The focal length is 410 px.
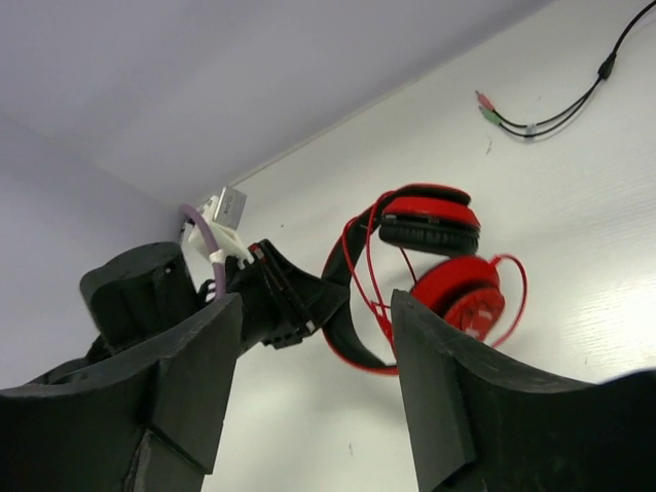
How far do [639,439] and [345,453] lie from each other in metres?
0.453

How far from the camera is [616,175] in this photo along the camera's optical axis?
1.266ft

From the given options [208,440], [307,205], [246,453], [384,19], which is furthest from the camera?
[307,205]

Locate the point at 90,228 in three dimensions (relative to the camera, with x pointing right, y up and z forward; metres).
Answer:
(-0.466, 0.034, 0.796)

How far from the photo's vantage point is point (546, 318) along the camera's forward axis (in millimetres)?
371

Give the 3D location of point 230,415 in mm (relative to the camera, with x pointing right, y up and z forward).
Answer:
(-137, -238, 567)

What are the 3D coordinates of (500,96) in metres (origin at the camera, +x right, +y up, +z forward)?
(0.219, 0.191, 0.513)

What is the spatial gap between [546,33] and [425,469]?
1.907 ft

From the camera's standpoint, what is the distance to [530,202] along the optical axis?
429 mm

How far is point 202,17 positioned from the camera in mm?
574

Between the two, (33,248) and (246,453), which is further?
(33,248)

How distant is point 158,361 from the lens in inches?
3.30

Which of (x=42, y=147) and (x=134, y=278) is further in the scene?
(x=42, y=147)

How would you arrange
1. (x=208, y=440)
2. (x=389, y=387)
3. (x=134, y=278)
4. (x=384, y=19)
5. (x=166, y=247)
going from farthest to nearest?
(x=384, y=19) → (x=389, y=387) → (x=166, y=247) → (x=134, y=278) → (x=208, y=440)

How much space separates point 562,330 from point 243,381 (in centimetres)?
41.6

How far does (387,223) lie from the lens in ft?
1.114

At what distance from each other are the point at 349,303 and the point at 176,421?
1.146ft

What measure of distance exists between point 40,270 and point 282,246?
43.2 centimetres

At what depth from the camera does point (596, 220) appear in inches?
14.95

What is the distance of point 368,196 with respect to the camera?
58.4 cm

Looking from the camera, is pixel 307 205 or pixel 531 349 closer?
pixel 531 349

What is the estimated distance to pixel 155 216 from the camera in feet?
3.023

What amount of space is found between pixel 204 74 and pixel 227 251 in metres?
0.424
